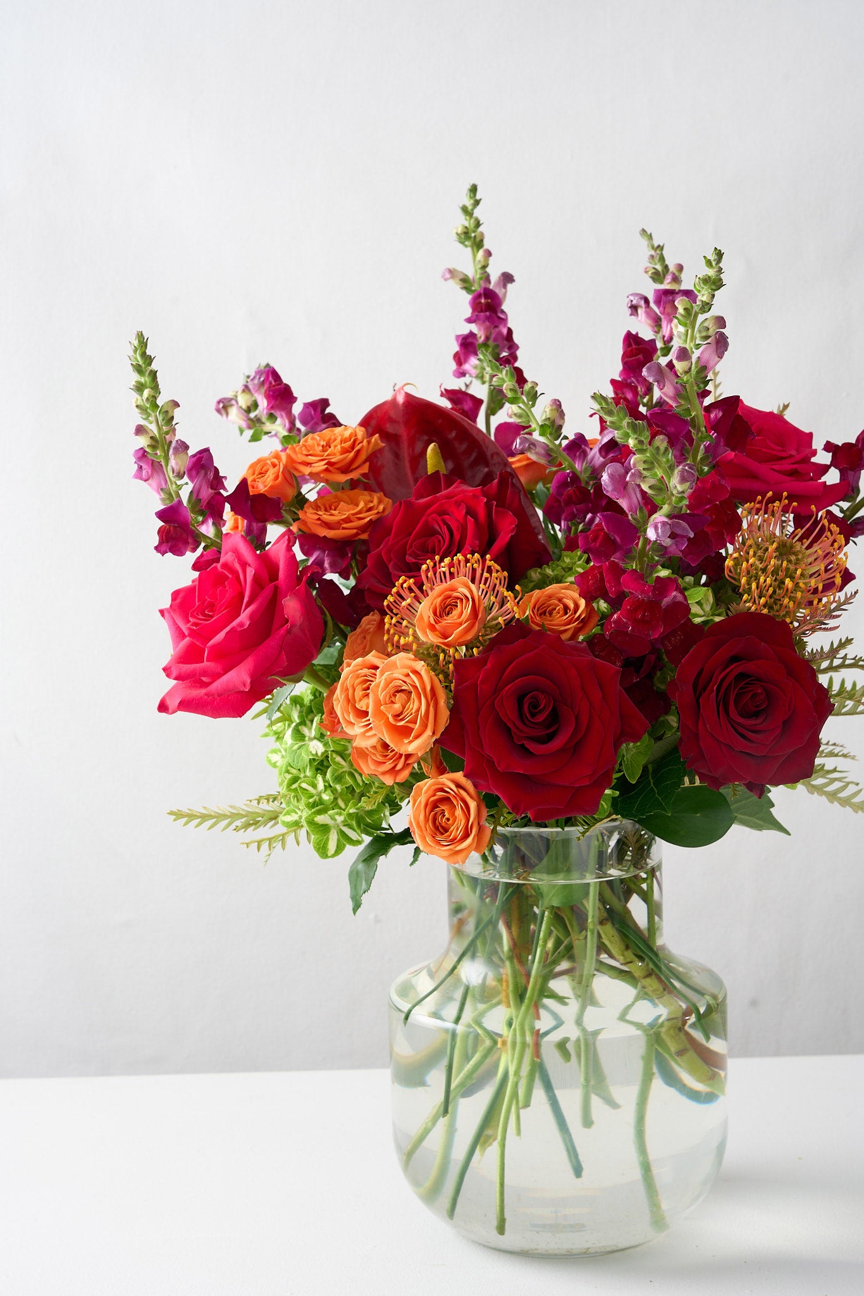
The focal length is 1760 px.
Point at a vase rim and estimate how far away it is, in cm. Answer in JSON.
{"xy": [579, 858], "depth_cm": 87.9}
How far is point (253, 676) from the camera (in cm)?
79.9
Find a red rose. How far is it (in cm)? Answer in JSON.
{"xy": [539, 723], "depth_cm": 78.7}
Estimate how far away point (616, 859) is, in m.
0.90
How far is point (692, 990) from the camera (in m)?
0.92
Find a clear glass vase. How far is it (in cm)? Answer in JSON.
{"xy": [561, 1050], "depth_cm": 87.9}
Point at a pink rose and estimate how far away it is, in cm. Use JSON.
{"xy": [240, 630], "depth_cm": 80.1}
